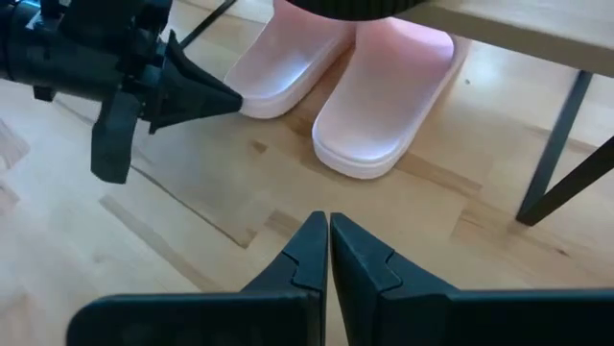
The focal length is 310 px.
> Is the shelf at (537, 28) less than 0.3m from the camera? (Y/N)
Y
> Looking at this photo, what's the depth of point (243, 211)? (in m) Just the number.
0.269
> What's the depth of point (268, 251) in this frame? (in m) Just the number.
0.249
> Please compare point (113, 47) and point (586, 107) and say which is nearer to the camera.
point (113, 47)
> what depth is point (213, 119) at
(in m) Just the number.
0.325
> Range to point (280, 108)? (in m) Just the number.
0.305
